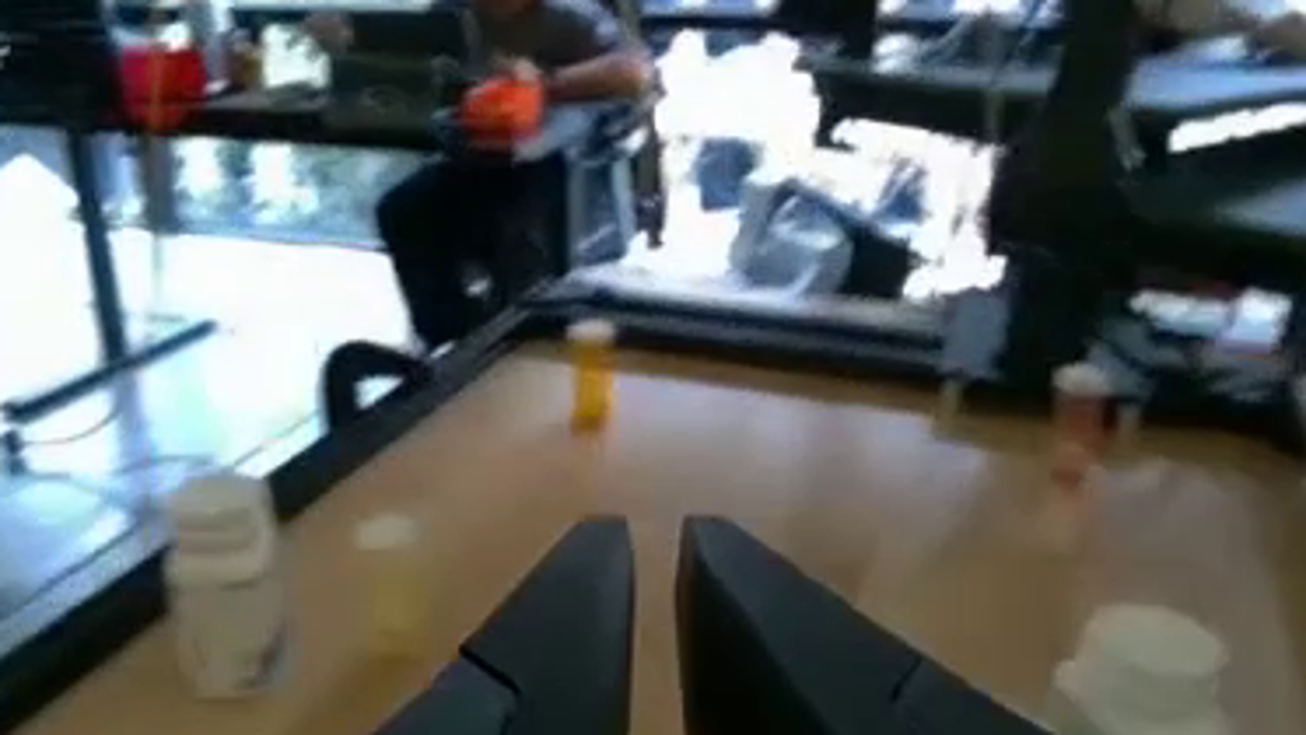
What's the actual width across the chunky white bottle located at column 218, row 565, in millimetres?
About 44 millimetres.
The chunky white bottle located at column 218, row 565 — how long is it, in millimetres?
About 90 millimetres.
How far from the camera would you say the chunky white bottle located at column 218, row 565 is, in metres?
About 0.451 metres.
